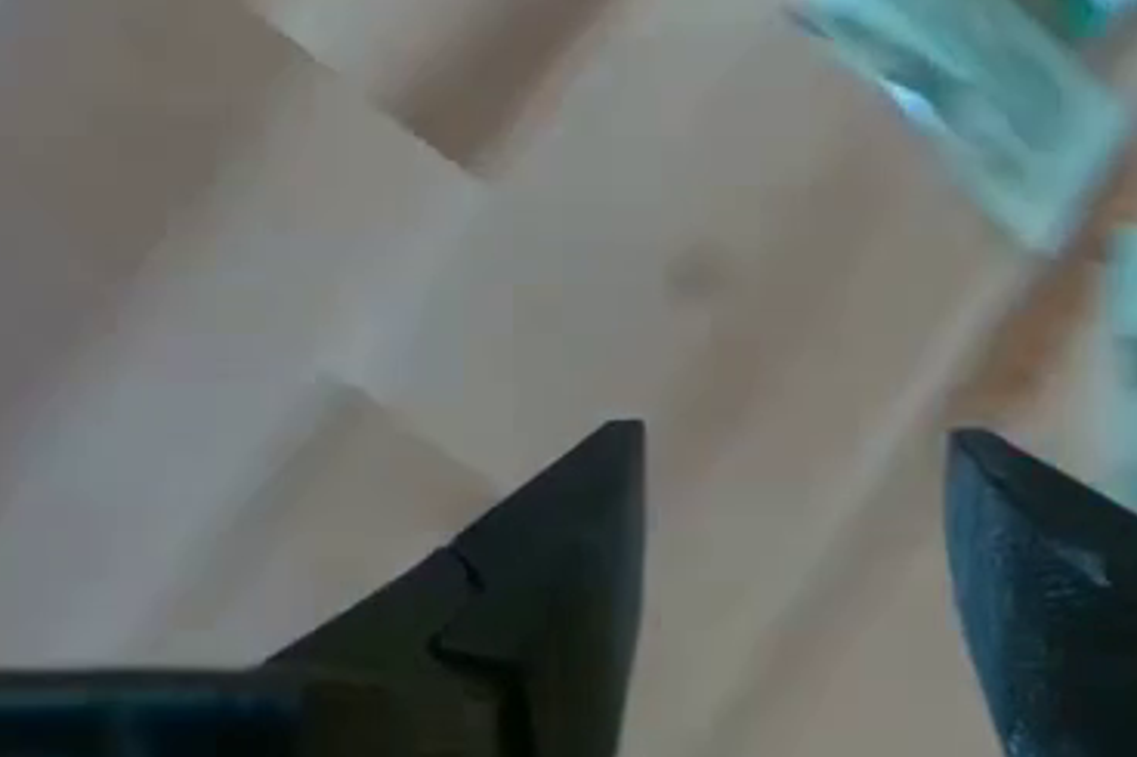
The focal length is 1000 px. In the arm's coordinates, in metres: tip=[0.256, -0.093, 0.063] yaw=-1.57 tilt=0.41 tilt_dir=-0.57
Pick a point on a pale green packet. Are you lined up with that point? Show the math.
Pale green packet: pixel (1024, 122)
Going straight down, the gripper lands at: (690, 410)
Offset right in the picture ≈ 0.061 m
Offset up in the picture ≈ 0.052 m
Picture right, in the arm's axes = (cos(yaw), sin(yaw)) = (cos(-1.57), sin(-1.57)) = (0.001, -1.000)
Picture up, in the arm's axes = (-sin(yaw), cos(yaw)) = (1.000, 0.001)
Move = offset right * picture right + offset up * picture up = 0.061 * (0.001, -1.000) + 0.052 * (1.000, 0.001) = (0.052, -0.061) m
Goal = tip + move = (0.256, -0.093) + (0.052, -0.061) = (0.308, -0.154) m
Length of the move = sqrt(0.052^2 + (-0.061)^2) = 0.080 m
Lined up (within 0.02 m)? 0.080 >= 0.02, so no
